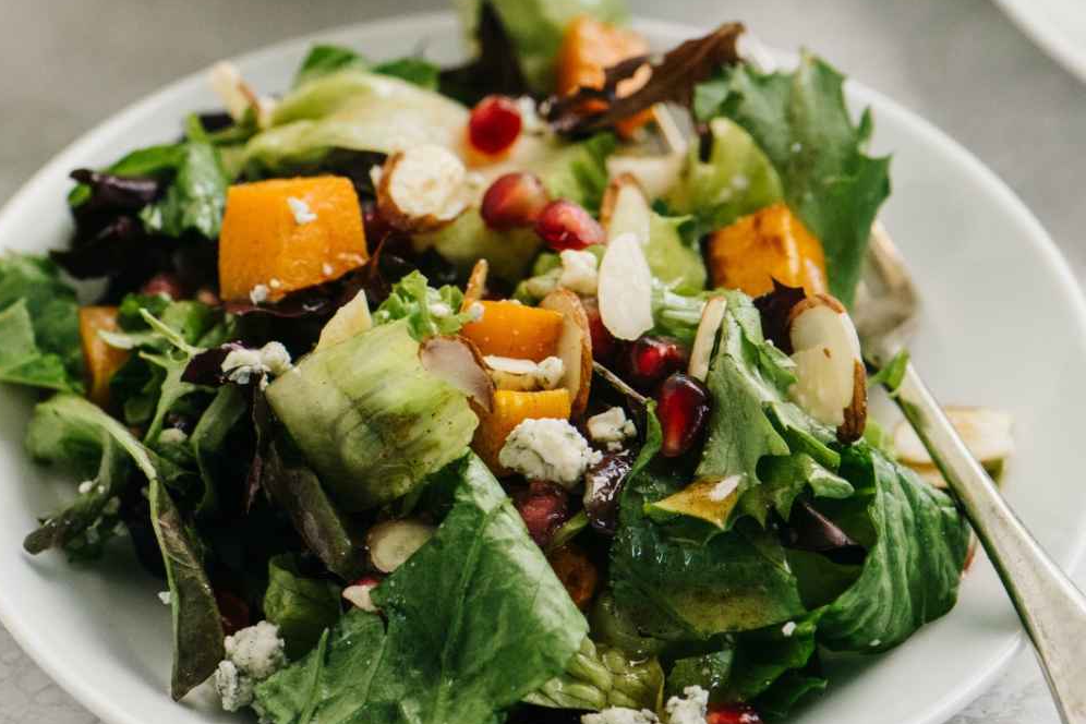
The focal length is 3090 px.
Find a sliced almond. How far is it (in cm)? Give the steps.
Location: (830, 364)
Opposite edges: (812, 298), (847, 439)
Size in the image = √((847 - 812)² + (439 - 298)²) = 145 px
Actual size ≈ 2.4 cm
Distance from the camera = focal length · actual size / size in the image = 3090 · 2.4 / 145 = 51.1 cm
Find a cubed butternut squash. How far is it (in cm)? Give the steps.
Location: (288, 236)
Opposite edges: (219, 265), (359, 206)
Size in the image = √((359 - 219)² + (265 - 206)²) = 152 px
Actual size ≈ 2.6 cm
Distance from the camera = focal length · actual size / size in the image = 3090 · 2.6 / 152 = 52.9 cm
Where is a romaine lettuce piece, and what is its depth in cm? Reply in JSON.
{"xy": [432, 648], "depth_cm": 49.2}
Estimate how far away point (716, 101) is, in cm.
57.7
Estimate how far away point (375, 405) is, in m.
0.498
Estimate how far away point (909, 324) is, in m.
0.565
